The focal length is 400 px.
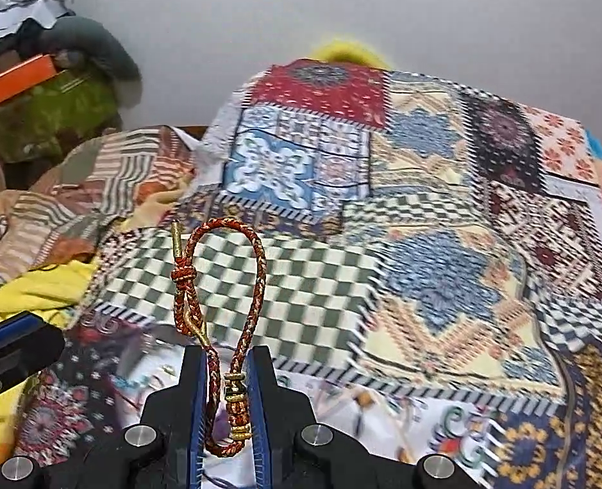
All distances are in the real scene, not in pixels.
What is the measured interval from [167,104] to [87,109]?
35.3cm

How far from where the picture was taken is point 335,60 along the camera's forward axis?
1.335 meters

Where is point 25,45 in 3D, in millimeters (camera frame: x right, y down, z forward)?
(-958, -759, 1058)

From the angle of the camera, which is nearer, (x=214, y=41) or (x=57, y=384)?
(x=57, y=384)

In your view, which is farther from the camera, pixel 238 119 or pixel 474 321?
pixel 238 119

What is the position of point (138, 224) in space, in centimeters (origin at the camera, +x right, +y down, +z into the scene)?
(-24.3, -3.2, 56.3)

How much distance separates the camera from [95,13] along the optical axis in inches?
50.85

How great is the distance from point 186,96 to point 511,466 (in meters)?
1.658

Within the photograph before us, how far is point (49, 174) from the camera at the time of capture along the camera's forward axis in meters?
0.980

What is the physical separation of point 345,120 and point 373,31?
82.2 cm

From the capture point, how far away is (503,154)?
0.594m

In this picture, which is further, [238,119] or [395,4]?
[395,4]

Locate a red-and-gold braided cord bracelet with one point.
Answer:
(226, 274)

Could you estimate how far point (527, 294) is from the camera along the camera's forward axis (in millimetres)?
384

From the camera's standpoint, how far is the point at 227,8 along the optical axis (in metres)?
1.258

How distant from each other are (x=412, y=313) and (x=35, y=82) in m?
1.445

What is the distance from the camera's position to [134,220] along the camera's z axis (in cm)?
57.0

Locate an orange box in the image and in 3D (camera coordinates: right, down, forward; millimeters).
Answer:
(21, 79), at (-953, -616, 1061)

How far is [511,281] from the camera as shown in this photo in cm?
38.0
